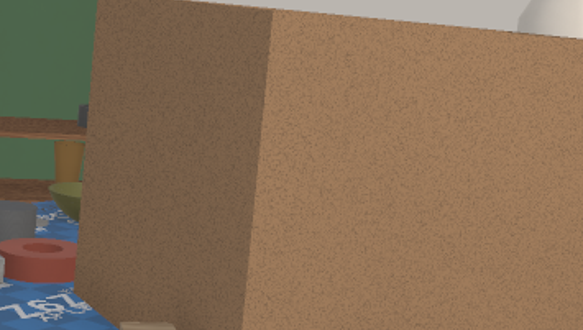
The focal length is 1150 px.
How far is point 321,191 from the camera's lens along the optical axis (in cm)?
62.3

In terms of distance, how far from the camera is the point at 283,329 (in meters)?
0.626

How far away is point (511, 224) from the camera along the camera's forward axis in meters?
0.694

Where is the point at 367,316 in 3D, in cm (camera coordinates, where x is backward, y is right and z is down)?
(-65.2, 4.3, 8.5)

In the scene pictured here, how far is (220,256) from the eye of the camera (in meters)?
0.636

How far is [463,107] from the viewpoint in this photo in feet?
2.170

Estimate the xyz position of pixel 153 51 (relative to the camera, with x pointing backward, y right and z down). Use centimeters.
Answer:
(-72.3, -8.7, -7.2)

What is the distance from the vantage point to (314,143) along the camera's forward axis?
0.615 metres

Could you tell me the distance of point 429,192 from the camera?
0.659m

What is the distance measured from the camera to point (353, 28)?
616 millimetres

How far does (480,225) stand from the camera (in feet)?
2.238
